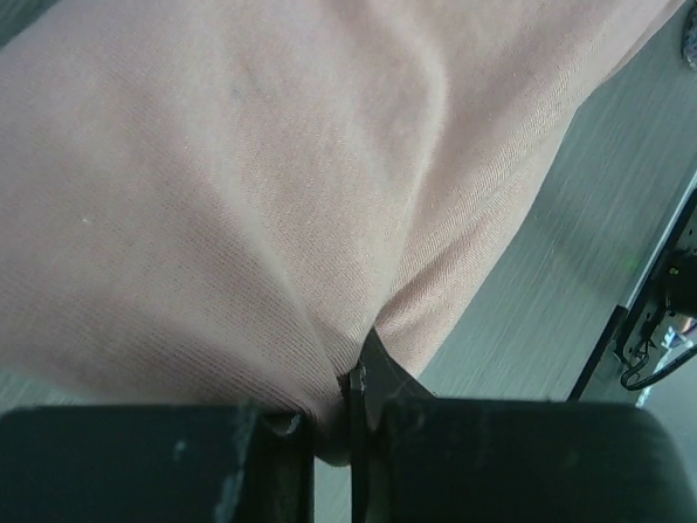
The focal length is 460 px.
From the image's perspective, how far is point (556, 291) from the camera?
0.38m

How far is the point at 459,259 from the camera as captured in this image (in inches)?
5.98

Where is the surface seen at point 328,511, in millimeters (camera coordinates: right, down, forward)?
(-13, 162, 293)

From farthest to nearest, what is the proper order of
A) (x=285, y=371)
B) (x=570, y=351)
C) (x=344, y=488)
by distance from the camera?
(x=570, y=351) > (x=344, y=488) > (x=285, y=371)

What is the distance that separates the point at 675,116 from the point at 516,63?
14.92 inches

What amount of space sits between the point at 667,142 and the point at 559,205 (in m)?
0.17

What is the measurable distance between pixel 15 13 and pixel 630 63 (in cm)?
41.4

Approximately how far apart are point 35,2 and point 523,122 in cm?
18.1

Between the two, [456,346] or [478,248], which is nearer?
[478,248]

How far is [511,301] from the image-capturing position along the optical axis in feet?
1.15

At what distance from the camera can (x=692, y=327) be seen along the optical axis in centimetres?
50.3

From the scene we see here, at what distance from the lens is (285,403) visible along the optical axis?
7.9 cm

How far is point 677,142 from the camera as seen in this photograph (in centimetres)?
43.9

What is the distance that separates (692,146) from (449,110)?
17.53 inches

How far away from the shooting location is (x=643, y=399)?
1.648 feet

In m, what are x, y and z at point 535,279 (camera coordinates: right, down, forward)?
(0.147, 0.014, 0.361)

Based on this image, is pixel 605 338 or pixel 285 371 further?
pixel 605 338

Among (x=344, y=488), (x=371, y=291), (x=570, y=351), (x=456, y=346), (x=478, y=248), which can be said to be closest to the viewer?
(x=371, y=291)

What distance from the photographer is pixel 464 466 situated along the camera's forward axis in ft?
0.10

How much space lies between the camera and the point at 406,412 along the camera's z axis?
0.04m

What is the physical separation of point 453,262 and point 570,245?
10.69 inches

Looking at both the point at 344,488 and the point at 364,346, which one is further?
the point at 344,488

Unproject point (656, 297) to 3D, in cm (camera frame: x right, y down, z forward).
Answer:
(30.9, 3.6, 45.5)
